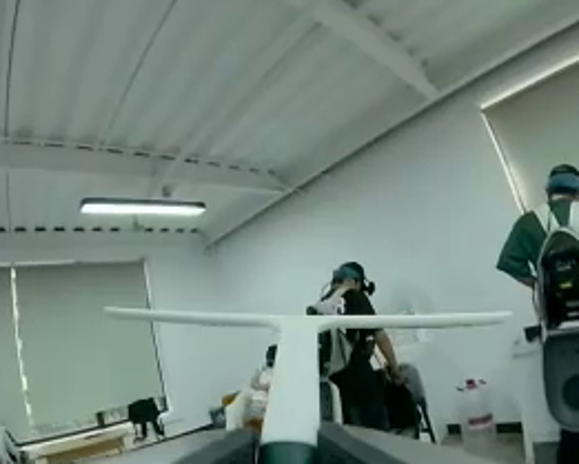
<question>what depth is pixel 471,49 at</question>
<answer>Roughly 242.3 centimetres.</answer>
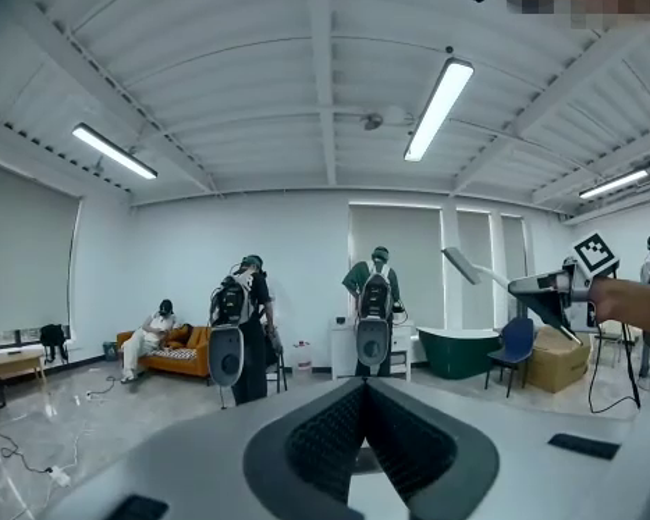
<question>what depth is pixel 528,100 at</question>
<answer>Roughly 118.9 centimetres.</answer>
